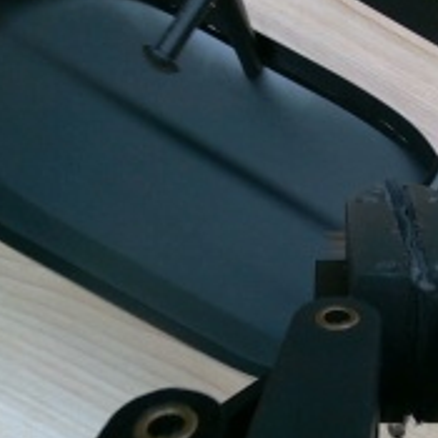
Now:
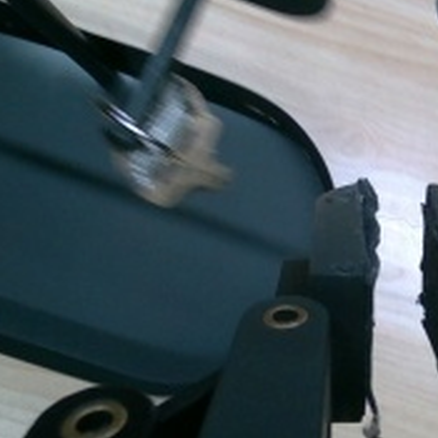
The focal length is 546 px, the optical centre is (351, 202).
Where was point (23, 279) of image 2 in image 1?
[153, 247]
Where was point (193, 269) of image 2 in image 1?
[308, 266]
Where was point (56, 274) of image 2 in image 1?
[183, 247]
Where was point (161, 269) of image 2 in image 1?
[278, 260]
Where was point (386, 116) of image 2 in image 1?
out of view
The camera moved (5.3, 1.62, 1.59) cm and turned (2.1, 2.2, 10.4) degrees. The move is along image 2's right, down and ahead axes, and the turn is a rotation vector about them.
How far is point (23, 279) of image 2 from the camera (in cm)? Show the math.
Match in image 1: (153, 247)
Lens distortion: small
With the camera's turn undone = (153, 247) rotated by (-2.1, -2.2, -10.4) degrees = (142, 306)
Disparity in x = 142 - 23 = 119 px
Pixels from centre = 142 - 351 = -209 px
Depth = (focal length * move right - pixels from centre * move ahead) / disparity = (546 * 5.3 - (-209) * 1.59) / 119 = (2893.8 - (-332.31)) / 119 = 3226.11 / 119 = 27.1 cm
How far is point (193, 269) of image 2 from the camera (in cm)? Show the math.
Match in image 1: (308, 266)
Lens distortion: small
With the camera's turn undone = (308, 266) rotated by (-2.1, -2.2, -10.4) degrees = (301, 295)
Disparity in x = 301 - 193 = 108 px
Pixels from centre = 301 - 351 = -50 px
Depth = (focal length * move right - pixels from centre * move ahead) / disparity = (546 * 5.3 - (-50) * 1.59) / 108 = (2893.8 - (-79.5)) / 108 = 2973.3 / 108 = 27.5 cm
